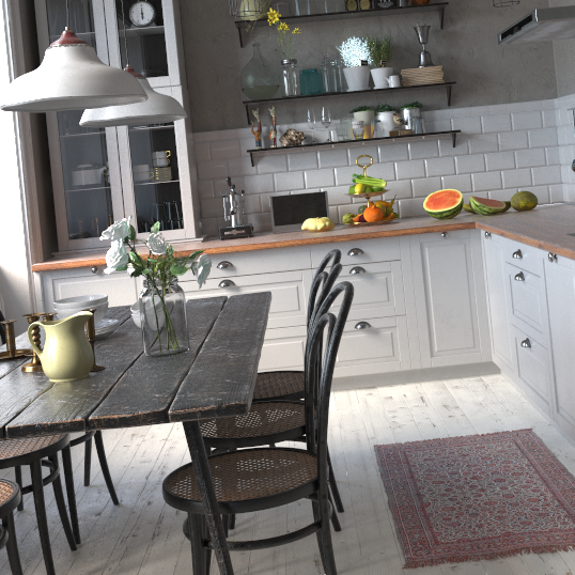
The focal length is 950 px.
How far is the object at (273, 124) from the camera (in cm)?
586.9
